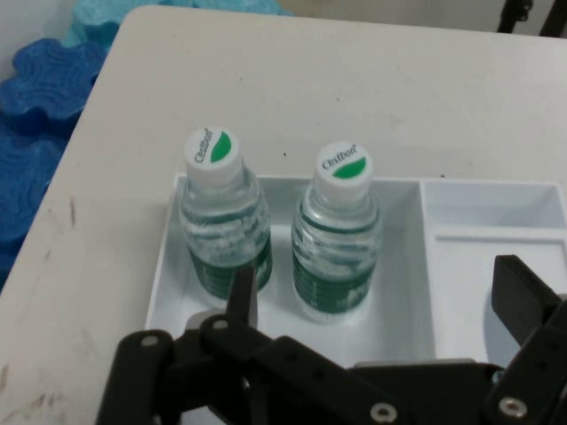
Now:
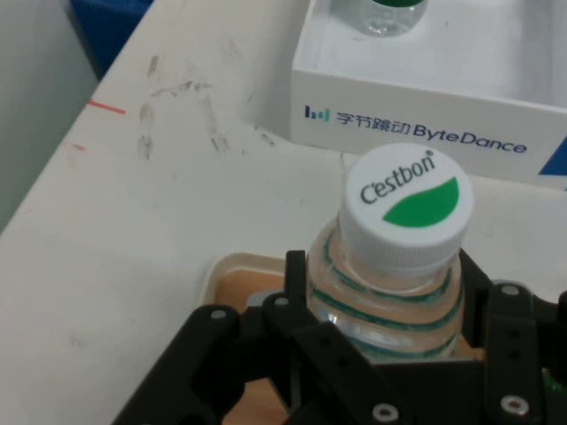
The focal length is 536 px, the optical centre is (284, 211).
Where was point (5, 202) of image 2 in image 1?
out of view
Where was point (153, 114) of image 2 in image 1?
out of view
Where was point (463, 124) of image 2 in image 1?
out of view
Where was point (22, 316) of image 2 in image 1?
out of view
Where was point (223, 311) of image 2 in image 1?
on the gripper
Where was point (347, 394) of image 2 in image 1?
on the gripper
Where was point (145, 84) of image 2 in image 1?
out of view
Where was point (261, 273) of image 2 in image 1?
out of view
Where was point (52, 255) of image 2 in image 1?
out of view
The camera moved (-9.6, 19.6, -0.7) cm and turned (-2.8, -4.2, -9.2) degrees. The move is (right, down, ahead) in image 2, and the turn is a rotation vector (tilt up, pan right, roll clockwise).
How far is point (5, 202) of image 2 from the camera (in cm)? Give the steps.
In image 1: out of view, so can't triangulate
Depth by eye ≈ 62.0 cm
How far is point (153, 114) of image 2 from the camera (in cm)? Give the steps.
In image 1: out of view, so can't triangulate
Depth by eye ≈ 44.6 cm
